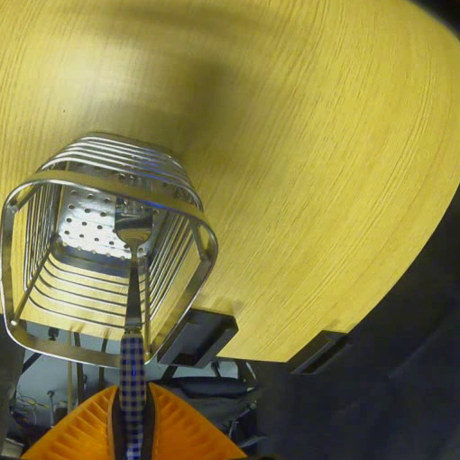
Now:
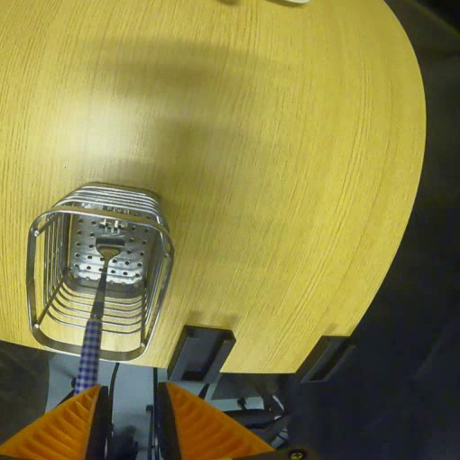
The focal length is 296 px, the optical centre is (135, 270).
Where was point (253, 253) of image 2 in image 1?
[276, 240]
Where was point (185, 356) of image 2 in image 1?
[181, 340]
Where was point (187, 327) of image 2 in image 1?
[185, 311]
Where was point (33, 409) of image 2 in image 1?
[6, 369]
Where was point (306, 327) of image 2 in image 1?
[309, 320]
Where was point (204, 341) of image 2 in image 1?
[204, 327]
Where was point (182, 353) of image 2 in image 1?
[179, 336]
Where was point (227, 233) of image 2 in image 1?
[253, 213]
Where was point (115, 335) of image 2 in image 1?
[102, 311]
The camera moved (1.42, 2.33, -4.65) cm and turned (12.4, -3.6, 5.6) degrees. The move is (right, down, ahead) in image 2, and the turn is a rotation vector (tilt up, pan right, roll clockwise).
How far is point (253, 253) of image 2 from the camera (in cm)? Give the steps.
Match in image 1: (276, 240)
Lens distortion: too large to triangulate
Depth by eye: about 24.6 cm
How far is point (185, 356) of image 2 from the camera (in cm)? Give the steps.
Match in image 1: (181, 340)
Lens distortion: too large to triangulate
Depth by eye: about 28.2 cm
